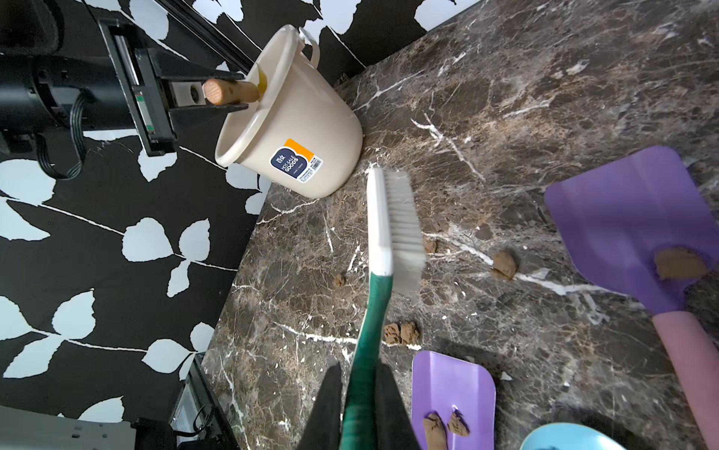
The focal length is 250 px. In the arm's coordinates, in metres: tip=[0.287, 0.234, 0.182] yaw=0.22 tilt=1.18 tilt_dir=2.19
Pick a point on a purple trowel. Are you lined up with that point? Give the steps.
Purple trowel: pixel (627, 210)
Where the gripper would land if it went straight down: (357, 375)
Offset right in the picture ≈ 0.115 m
Offset up in the picture ≈ 0.099 m
Picture right, in the arm's axes = (cos(yaw), sin(yaw)) = (cos(0.22), sin(0.22)) = (0.976, 0.218)
Picture up, in the arm's axes = (-sin(yaw), cos(yaw)) = (-0.218, 0.976)
Move = offset right × picture right + offset up × picture up = 0.115 × (0.976, 0.218) + 0.099 × (-0.218, 0.976) = (0.091, 0.122) m
New position = tip + move = (0.287, 0.234) + (0.091, 0.122) = (0.378, 0.356) m
Length of the move = √(0.091² + 0.122²) = 0.152 m
Lined up (within 0.02 m)? 0.152 ≥ 0.02, so no
